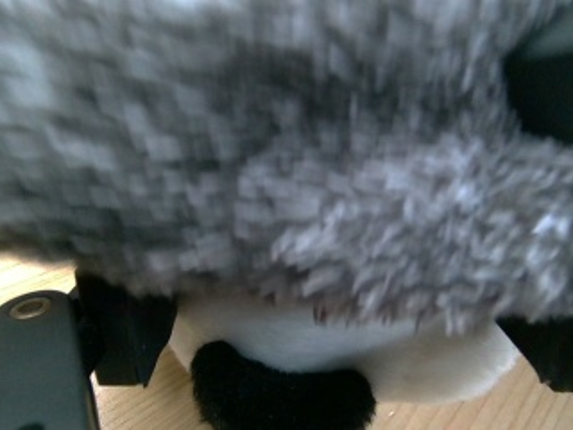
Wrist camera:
How much distance separates the camera from the surface at column 27, row 330? I need it in millimetres. Answer in a sentence. Answer: The distance between the camera and the surface at column 27, row 330 comes out to 62 millimetres.
How much distance separates the camera from the cloth near column 283, row 162? I need it in millimetres. Answer in a sentence. Answer: The distance between the camera and the cloth near column 283, row 162 comes out to 52 millimetres.
How much distance separates the camera from the surface at column 482, row 404? I need it in millimetres. Answer in a sentence. Answer: The distance between the camera and the surface at column 482, row 404 comes out to 145 millimetres.
How much distance separates the camera from the surface at column 221, row 373? I need it in millimetres. Answer in a sentence. Answer: The distance between the camera and the surface at column 221, row 373 comes out to 83 millimetres.
How much distance separates the camera from the surface at column 138, row 389? I need it in millimetres. Answer in a sentence. Answer: The distance between the camera and the surface at column 138, row 389 comes out to 122 millimetres.
